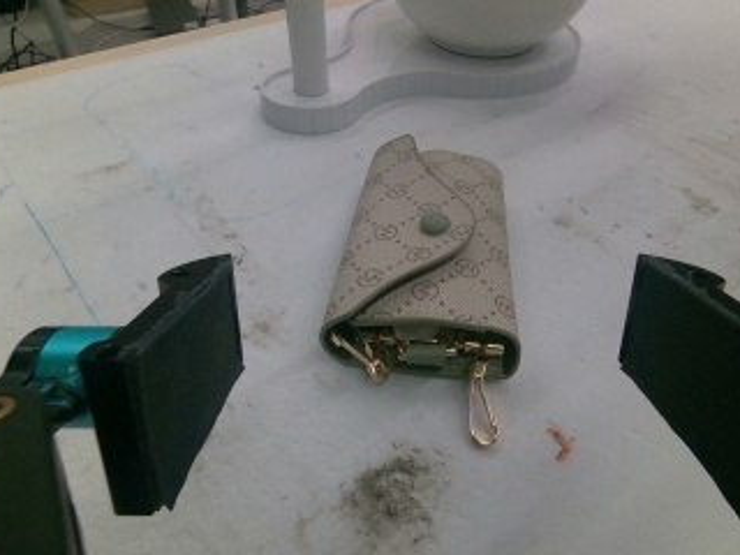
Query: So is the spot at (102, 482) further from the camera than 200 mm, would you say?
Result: No
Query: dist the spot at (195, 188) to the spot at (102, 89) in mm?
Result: Roughly 134 mm in a straight line.
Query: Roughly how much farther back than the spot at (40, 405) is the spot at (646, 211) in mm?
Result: 172 mm farther.
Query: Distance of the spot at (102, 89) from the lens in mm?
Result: Close to 317 mm.
